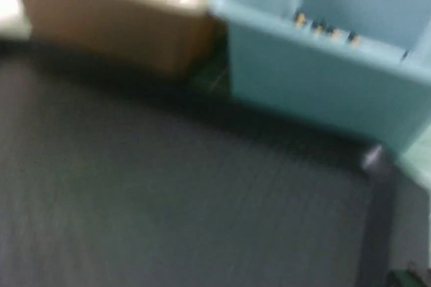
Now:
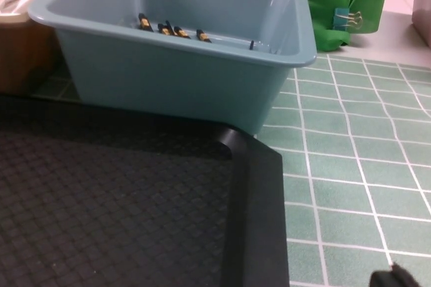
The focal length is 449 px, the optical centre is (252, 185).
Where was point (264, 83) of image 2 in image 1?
[424, 103]
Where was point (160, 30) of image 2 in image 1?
[315, 28]
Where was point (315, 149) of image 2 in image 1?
out of view
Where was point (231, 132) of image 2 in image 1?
[377, 149]
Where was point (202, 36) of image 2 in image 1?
[355, 39]
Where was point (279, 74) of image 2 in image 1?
out of view
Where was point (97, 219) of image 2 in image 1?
[237, 217]
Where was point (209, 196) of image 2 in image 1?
[346, 214]
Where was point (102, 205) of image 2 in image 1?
[243, 203]
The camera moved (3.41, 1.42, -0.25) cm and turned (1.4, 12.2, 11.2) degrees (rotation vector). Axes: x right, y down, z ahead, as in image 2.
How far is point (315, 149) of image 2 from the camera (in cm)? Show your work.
In image 1: out of view, so can't triangulate
Estimated depth: about 41.1 cm
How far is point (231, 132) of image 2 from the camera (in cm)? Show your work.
In image 1: (377, 149)
Lens distortion: small
With the camera's turn undone = (377, 149) rotated by (-1.4, -12.2, -11.2) degrees = (271, 147)
Shift in x = 271 - 231 = 40 px
Pixels from centre = 271 - 252 = 19 px
Depth = (focal length * move right - pixels from centre * move ahead) / shift = (449 * 3.41 - 19 * (-0.25)) / 40 = (1531.09 - (-4.75)) / 40 = 1535.84 / 40 = 38.4 cm
